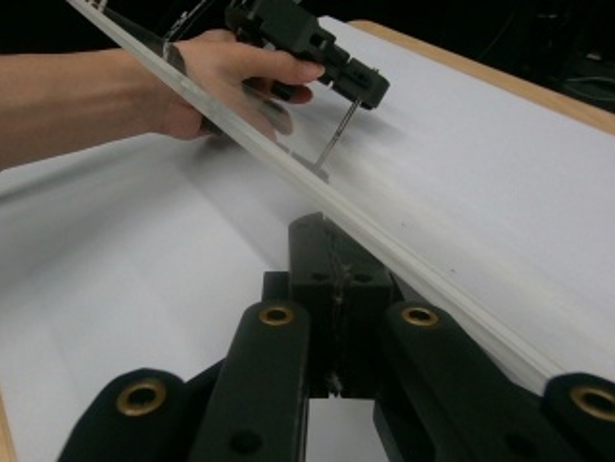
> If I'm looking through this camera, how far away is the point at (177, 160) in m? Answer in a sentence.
The point at (177, 160) has a depth from the camera of 0.357 m.
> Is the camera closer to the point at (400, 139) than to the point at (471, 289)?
No
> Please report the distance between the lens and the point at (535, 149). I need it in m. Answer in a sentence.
In this image, the depth of the point at (535, 149) is roughly 0.379 m.
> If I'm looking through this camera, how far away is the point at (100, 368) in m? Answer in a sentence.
The camera sees the point at (100, 368) at a depth of 0.222 m.
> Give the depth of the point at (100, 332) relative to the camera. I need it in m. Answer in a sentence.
Looking through the camera, the point at (100, 332) is about 0.238 m away.
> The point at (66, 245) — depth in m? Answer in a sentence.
From the viewpoint of this photo, the point at (66, 245) is 0.284 m away.
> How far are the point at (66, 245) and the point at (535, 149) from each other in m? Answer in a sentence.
The vector from the point at (66, 245) to the point at (535, 149) has a length of 0.391 m.
